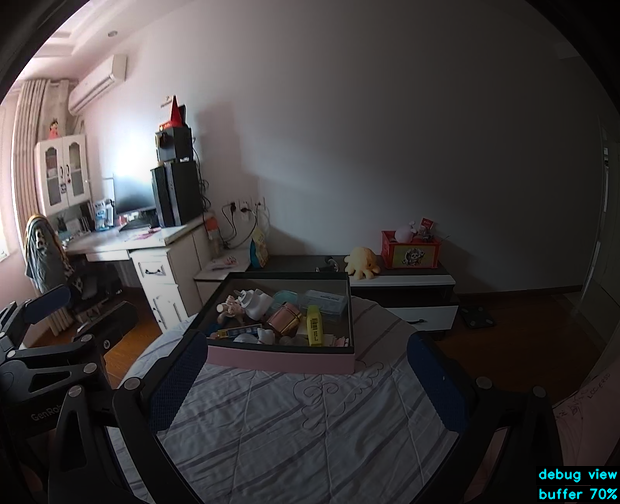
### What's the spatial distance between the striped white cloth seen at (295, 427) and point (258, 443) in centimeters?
About 5.3 centimetres apart.

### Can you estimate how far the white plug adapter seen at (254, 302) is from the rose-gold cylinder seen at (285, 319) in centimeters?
Roughly 6.8 centimetres in a straight line.

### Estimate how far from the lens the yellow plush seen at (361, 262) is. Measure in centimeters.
Maybe 122.5 centimetres.

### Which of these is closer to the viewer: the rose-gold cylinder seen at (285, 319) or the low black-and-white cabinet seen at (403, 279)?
Should be the rose-gold cylinder.

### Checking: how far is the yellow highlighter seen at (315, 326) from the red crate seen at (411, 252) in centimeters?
About 105.8 centimetres, straight-line.

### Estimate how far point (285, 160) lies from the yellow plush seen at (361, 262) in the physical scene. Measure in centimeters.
It comes to 74.2 centimetres.

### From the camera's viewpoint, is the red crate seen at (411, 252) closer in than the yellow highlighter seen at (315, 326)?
No

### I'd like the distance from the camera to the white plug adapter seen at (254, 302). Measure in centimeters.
The depth is 42.8 centimetres.

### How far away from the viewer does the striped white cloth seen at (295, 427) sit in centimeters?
About 26.0 centimetres.

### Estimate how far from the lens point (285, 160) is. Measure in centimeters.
Roughly 132.8 centimetres from the viewpoint.

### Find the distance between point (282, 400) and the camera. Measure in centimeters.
I'd say 30.1 centimetres.

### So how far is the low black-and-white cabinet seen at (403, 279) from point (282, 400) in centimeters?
Straight line: 105.2 centimetres.

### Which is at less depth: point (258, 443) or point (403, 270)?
It looks like point (258, 443) is nearer.

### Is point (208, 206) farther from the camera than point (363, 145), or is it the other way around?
That's point (208, 206).

